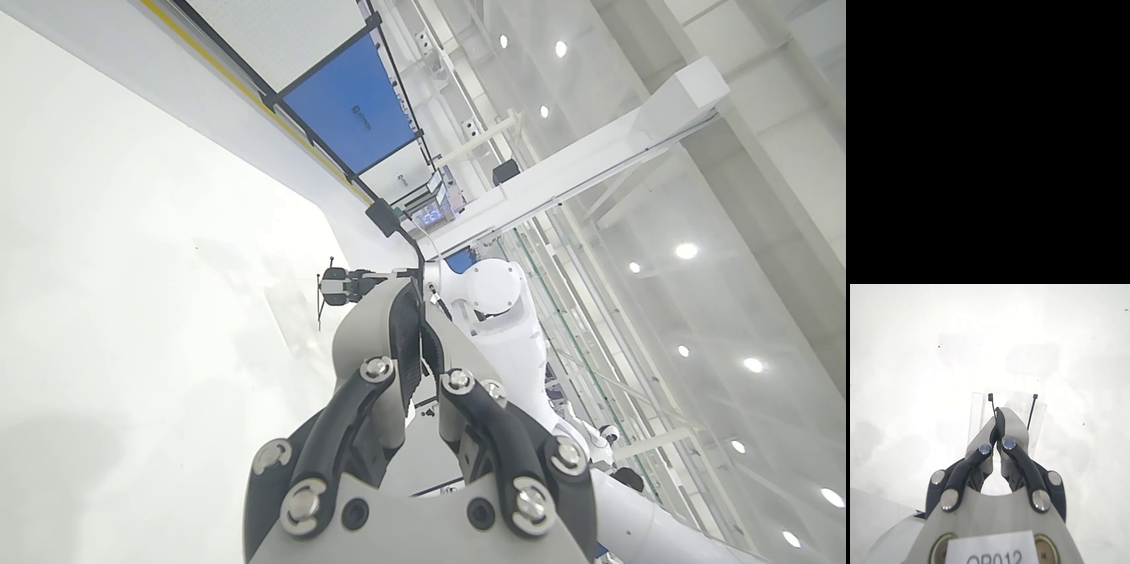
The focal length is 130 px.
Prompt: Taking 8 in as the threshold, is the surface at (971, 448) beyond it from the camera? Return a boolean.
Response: False

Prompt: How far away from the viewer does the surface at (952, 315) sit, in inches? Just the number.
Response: 6.4

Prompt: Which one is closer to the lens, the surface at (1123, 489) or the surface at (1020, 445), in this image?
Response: surface at (1020, 445)

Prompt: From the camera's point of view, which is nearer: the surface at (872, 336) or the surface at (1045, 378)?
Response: surface at (1045, 378)

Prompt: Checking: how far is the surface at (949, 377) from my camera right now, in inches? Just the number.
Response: 7.5

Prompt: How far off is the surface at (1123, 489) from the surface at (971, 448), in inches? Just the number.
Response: 10.3

